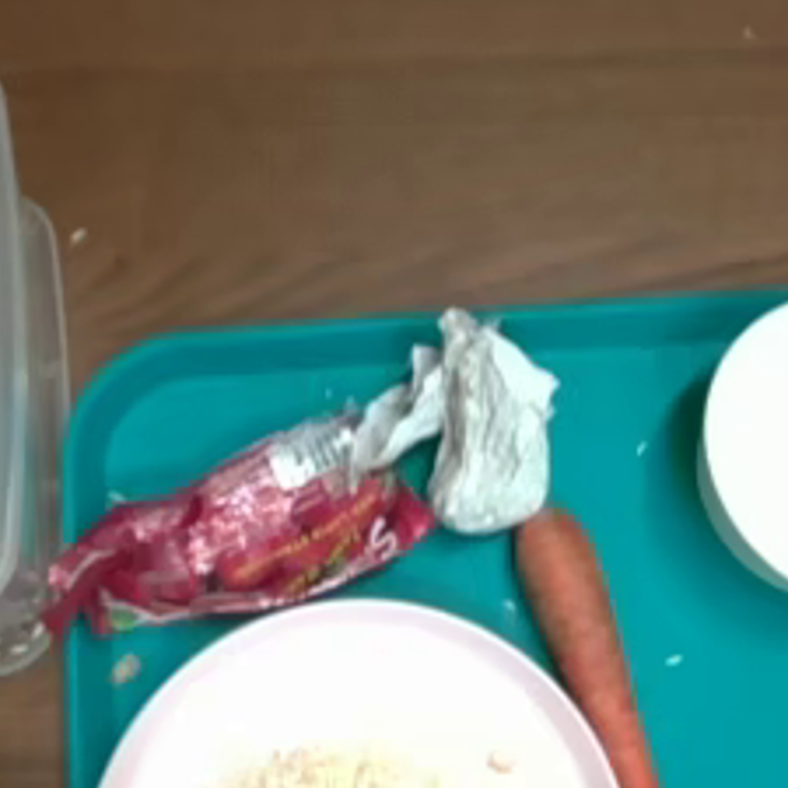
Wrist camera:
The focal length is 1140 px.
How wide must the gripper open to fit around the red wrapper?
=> 2.0 inches
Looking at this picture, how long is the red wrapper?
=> 5.2 inches
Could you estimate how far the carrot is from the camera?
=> 16.2 inches
